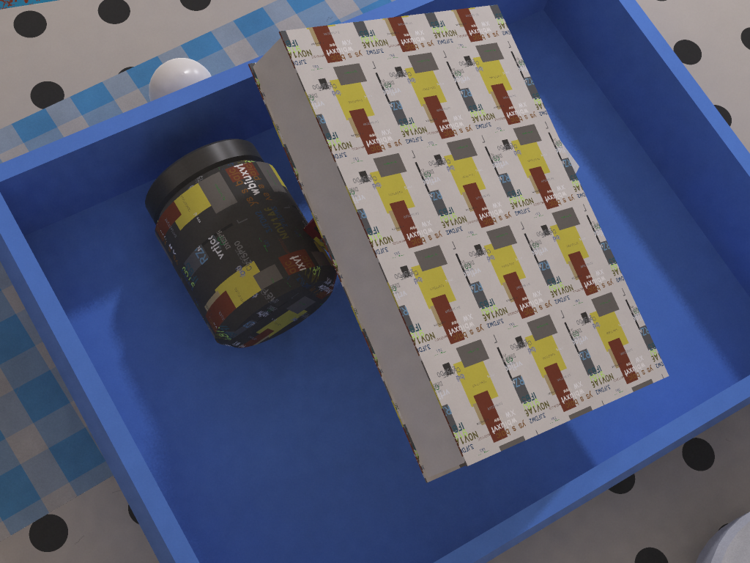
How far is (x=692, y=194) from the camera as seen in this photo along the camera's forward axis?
791 millimetres

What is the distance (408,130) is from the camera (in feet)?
2.10

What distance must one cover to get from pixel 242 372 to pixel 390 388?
0.423ft

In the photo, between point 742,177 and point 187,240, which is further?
point 742,177

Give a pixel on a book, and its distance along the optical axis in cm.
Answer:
(455, 229), 63.3 cm

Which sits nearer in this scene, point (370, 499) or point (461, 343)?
point (461, 343)

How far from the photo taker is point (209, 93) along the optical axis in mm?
700

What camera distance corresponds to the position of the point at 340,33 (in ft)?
2.09

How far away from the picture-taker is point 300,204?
762 mm

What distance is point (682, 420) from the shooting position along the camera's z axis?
26.21 inches

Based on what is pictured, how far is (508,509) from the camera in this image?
70.7 cm

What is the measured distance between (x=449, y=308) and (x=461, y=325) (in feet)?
0.03

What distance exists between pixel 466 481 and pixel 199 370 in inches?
6.40

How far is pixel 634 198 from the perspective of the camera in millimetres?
800

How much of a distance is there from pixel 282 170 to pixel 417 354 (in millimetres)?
216

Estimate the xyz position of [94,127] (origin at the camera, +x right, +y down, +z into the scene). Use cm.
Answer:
(-15.1, -8.3, 68.0)

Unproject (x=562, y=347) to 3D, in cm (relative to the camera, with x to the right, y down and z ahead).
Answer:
(9.6, 3.3, 64.4)

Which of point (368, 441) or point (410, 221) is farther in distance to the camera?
point (368, 441)
